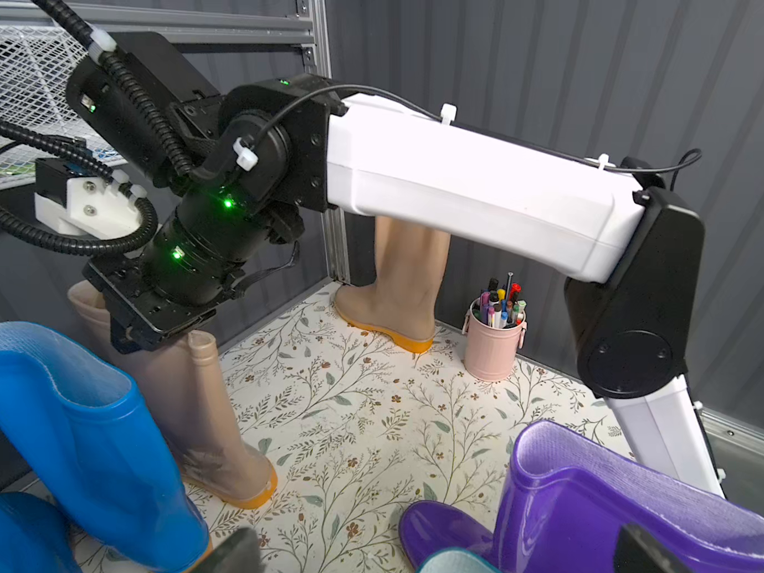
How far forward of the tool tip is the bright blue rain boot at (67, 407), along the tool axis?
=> ~143 millimetres
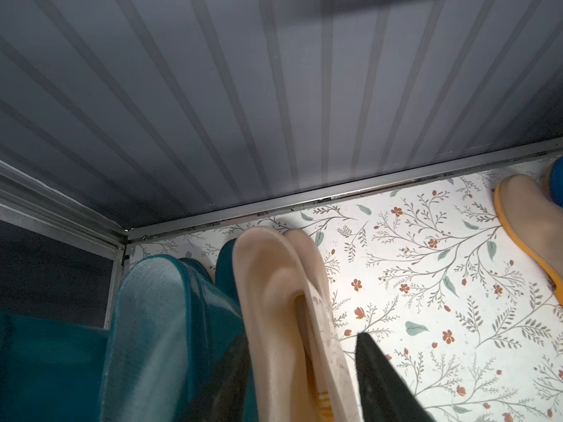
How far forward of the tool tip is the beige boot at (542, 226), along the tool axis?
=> ~235 millimetres
